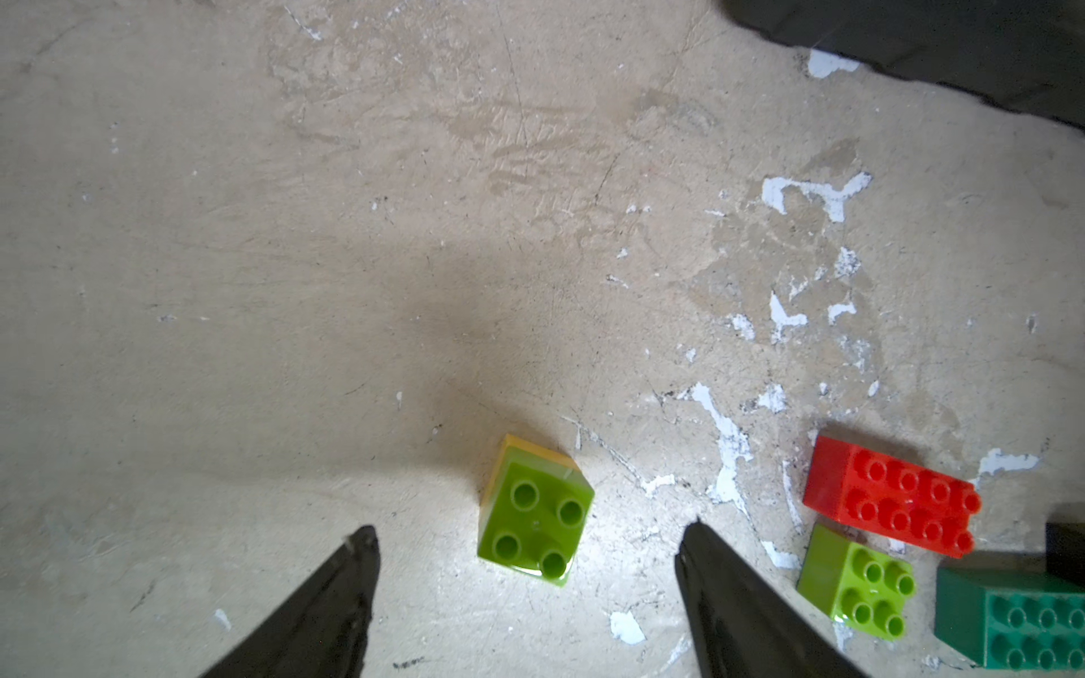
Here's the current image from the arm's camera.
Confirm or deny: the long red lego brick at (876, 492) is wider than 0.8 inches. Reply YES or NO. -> YES
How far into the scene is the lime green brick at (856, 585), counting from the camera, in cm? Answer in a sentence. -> In camera coordinates, the lime green brick at (856, 585) has a depth of 15.9 centimetres.
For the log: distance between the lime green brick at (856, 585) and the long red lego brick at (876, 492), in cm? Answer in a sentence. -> A string stretched from the lime green brick at (856, 585) to the long red lego brick at (876, 492) would measure 3.7 centimetres.
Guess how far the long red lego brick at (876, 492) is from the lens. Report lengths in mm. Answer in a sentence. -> The long red lego brick at (876, 492) appears at a camera distance of 162 millimetres.
